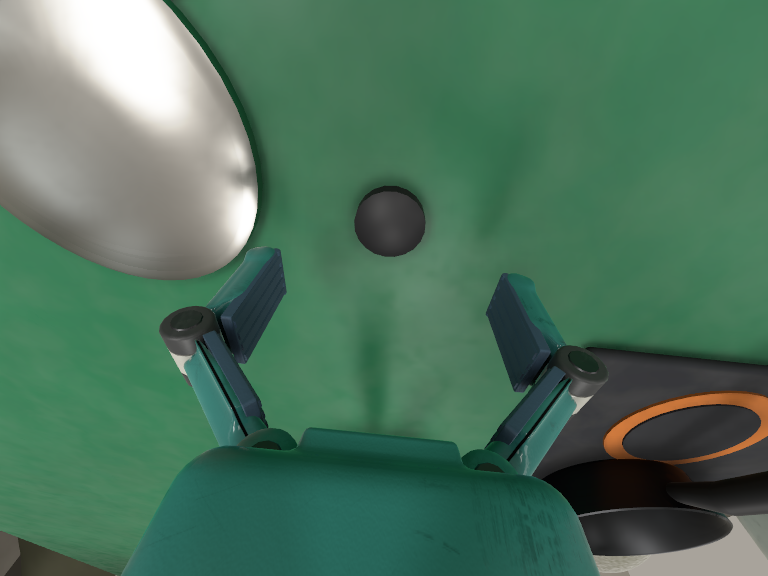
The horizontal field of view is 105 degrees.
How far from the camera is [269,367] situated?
0.790 ft

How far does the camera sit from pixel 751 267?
0.16 meters

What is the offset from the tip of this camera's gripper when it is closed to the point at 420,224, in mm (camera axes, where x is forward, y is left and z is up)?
(9, -16, 28)

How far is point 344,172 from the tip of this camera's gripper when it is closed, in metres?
0.06

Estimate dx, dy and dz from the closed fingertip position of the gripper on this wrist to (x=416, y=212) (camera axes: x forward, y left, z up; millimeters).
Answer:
(5, -13, 33)

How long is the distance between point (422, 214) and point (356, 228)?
3.4 cm

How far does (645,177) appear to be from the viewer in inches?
5.31

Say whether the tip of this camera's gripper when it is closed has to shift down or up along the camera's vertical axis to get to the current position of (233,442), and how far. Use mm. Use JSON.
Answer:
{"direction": "down", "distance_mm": 40}

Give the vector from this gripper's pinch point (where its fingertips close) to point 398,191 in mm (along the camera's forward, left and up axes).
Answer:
(2, -4, 42)

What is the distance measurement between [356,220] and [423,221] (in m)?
0.03

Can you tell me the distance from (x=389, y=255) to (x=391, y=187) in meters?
0.04

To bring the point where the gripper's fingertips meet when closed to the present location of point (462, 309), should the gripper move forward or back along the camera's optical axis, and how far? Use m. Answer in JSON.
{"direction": "forward", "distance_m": 0.054}

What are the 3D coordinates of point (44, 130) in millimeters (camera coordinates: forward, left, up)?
(127, 146, 68)

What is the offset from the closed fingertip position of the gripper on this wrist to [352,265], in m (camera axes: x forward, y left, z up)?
(0.038, 0.021, 0.010)

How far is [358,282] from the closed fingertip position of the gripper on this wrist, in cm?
4.9

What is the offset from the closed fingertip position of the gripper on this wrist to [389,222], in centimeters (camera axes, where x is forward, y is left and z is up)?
(0.4, 0.0, 2.8)

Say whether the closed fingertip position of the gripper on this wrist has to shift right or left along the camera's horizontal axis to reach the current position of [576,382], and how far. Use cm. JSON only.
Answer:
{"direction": "right", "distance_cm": 5.5}

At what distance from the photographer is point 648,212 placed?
0.14 m

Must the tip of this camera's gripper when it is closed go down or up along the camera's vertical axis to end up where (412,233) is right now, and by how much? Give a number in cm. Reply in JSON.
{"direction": "up", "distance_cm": 2.4}

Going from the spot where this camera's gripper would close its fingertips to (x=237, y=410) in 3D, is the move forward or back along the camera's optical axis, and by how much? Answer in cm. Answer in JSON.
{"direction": "back", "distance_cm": 6.4}
